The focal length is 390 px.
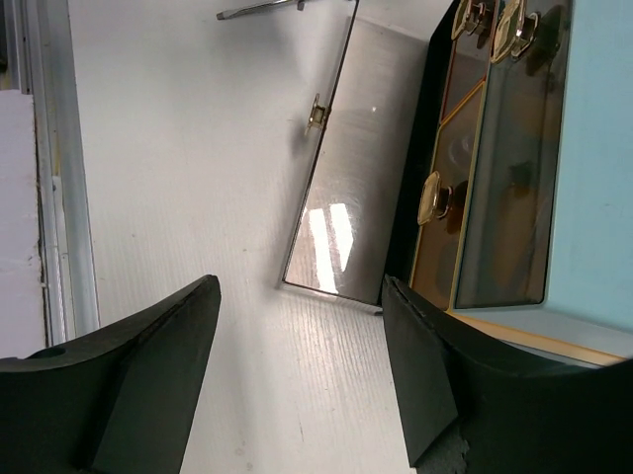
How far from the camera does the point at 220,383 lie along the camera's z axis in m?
0.342

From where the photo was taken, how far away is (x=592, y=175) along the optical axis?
17.0 cm

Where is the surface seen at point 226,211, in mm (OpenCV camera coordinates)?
(-87, -30, 374)

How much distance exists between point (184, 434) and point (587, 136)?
0.663 feet

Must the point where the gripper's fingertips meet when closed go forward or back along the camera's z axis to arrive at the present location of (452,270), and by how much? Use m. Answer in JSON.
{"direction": "forward", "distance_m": 0.091}

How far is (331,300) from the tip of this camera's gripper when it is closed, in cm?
22.8

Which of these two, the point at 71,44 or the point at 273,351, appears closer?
the point at 273,351

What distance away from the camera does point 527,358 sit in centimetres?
7.5

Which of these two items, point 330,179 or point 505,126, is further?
point 330,179

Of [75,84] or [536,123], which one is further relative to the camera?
[75,84]

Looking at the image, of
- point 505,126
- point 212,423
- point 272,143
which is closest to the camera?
point 505,126

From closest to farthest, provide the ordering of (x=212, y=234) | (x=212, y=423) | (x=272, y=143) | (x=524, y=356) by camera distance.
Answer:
(x=524, y=356), (x=212, y=423), (x=212, y=234), (x=272, y=143)

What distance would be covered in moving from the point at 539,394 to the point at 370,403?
0.339 metres

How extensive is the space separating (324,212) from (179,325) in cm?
29.1

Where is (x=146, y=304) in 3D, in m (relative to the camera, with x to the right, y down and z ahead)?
(-0.152, 0.055, 0.345)

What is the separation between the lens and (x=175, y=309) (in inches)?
4.20

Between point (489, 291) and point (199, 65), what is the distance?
14.15 inches

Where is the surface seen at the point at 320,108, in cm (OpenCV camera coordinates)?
(0.4, -12.6, 36.2)

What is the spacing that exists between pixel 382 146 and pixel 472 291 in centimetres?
24.2

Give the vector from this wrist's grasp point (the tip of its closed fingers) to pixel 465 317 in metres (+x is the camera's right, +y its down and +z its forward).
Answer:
(0.093, 0.027, 0.076)

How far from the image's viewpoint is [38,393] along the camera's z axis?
0.054 metres

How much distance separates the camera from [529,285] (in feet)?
0.556

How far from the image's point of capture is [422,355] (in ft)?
0.315

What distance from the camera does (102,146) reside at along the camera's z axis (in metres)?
0.367

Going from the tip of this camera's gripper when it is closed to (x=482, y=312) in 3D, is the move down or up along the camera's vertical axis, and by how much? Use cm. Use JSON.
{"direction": "down", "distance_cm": 2.0}

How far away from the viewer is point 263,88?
0.406 metres

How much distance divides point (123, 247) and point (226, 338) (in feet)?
0.411
